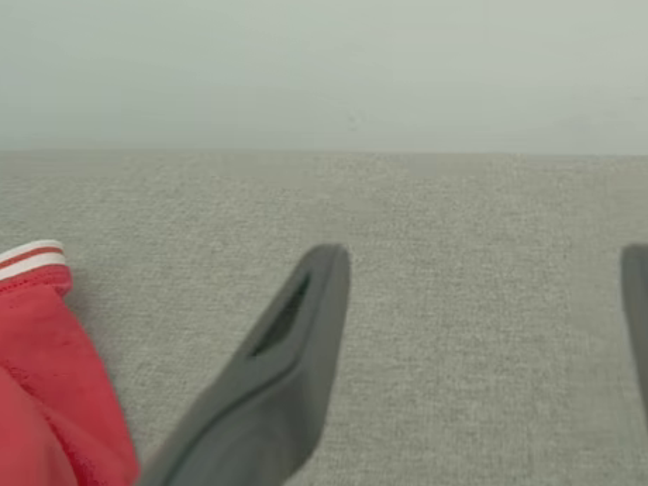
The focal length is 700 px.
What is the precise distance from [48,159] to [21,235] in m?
0.105

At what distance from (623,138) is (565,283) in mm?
315

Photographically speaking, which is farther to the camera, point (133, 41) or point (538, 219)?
point (133, 41)

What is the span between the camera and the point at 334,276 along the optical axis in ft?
0.326

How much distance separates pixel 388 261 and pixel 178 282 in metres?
0.097

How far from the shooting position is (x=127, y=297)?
33.7cm

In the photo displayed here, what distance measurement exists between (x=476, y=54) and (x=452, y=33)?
0.026 metres

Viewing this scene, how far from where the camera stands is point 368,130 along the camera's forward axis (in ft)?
2.010

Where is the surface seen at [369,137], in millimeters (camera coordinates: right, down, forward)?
(40, -94, 615)

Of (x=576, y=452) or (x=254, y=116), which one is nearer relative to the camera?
(x=576, y=452)

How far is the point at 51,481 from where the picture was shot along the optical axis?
20.6 cm

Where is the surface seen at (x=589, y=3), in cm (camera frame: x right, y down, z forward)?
(20.4, -18.9, 50.5)

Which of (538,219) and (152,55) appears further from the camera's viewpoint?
(152,55)

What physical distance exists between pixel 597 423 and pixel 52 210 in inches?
12.39

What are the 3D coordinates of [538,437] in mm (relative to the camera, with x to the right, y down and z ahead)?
(76, 70, 238)

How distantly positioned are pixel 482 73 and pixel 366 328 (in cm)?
33.7

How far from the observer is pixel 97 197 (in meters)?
0.424

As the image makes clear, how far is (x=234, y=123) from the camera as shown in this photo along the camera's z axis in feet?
2.099

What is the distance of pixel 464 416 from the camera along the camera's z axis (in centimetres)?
25.0

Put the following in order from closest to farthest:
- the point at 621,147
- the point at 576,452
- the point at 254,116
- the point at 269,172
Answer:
the point at 576,452
the point at 269,172
the point at 621,147
the point at 254,116

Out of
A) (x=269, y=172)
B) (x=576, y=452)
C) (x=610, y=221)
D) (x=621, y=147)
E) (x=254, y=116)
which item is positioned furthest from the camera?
(x=254, y=116)

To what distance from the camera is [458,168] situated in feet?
1.359

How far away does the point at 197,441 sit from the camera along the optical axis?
0.252 feet
